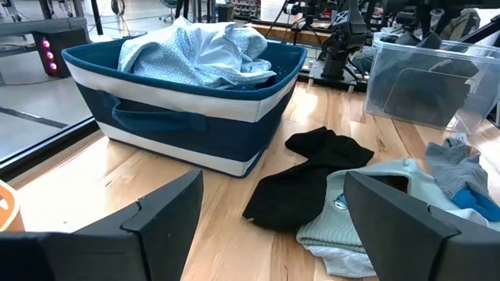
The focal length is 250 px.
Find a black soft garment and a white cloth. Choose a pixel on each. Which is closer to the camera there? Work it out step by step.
Black soft garment: pixel (287, 200), depth: about 28.9 cm
White cloth: pixel (204, 55), depth: about 35.5 cm
Comparison: 28.9 < 35.5
Closer: black soft garment
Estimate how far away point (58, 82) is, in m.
2.81
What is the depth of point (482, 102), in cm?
47.6
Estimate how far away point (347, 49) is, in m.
0.65
